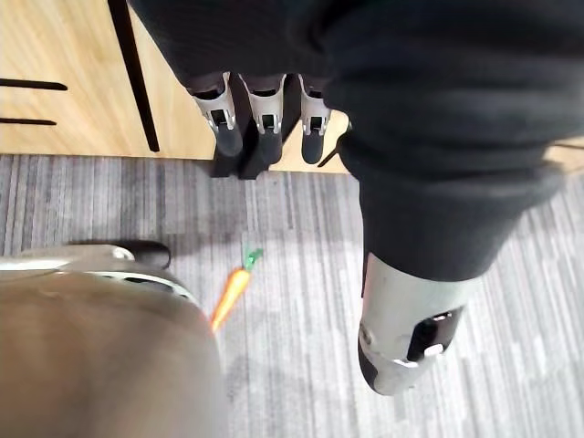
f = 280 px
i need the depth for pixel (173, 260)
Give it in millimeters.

About 613mm from the camera.

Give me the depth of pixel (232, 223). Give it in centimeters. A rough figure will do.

I'd estimate 67cm.

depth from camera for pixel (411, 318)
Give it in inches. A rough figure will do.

I'd estimate 3in.

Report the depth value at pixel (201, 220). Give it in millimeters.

Roughly 647mm.

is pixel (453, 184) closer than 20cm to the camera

yes

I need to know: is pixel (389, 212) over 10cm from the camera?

no

